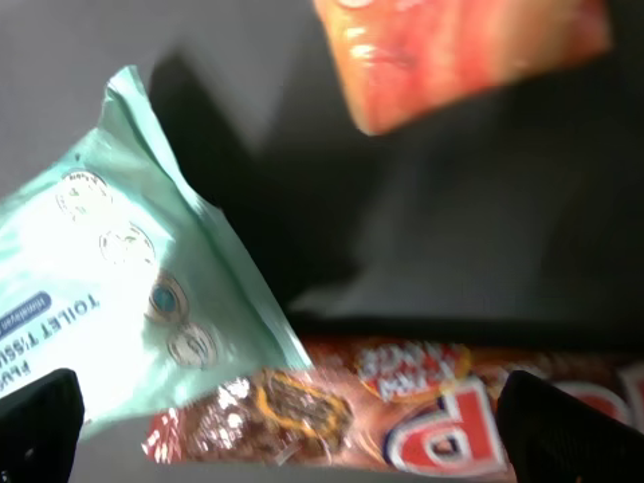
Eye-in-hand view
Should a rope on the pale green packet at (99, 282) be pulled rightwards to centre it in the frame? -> Yes
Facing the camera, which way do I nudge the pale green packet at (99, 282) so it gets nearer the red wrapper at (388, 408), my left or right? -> Left
